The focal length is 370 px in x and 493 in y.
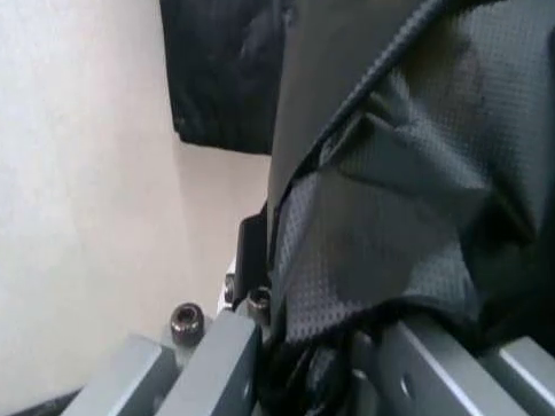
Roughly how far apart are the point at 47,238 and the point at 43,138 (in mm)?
87

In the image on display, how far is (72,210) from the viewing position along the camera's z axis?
35.6cm

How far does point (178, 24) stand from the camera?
0.855ft

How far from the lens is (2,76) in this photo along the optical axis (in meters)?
0.278

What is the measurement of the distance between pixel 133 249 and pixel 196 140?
0.521 ft

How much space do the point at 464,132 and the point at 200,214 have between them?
0.372 m

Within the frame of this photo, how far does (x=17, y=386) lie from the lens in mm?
436

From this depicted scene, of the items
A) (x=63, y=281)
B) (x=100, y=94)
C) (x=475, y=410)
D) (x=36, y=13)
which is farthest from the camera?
(x=63, y=281)

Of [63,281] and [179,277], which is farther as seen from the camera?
[179,277]

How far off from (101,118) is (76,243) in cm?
11.4

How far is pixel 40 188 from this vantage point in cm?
33.2

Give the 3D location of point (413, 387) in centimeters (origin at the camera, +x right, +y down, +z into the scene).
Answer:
(2.8, 2.8, 7.7)

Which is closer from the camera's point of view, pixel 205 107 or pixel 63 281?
pixel 205 107

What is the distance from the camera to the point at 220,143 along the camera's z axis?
1.006ft

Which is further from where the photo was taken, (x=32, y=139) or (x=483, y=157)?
(x=32, y=139)

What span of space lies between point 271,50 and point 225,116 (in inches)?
2.09

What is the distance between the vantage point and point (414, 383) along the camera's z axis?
0.076 metres

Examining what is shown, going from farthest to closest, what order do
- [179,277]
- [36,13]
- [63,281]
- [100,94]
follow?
[179,277] → [63,281] → [100,94] → [36,13]

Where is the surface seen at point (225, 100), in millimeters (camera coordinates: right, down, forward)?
(-40, -61, 279)

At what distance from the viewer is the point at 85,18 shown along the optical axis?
28.3 centimetres

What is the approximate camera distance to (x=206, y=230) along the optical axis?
17.44 inches

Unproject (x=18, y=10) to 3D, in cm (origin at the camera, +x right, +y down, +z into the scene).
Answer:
(-19.1, -10.9, 26.3)

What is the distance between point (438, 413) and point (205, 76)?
0.241 meters
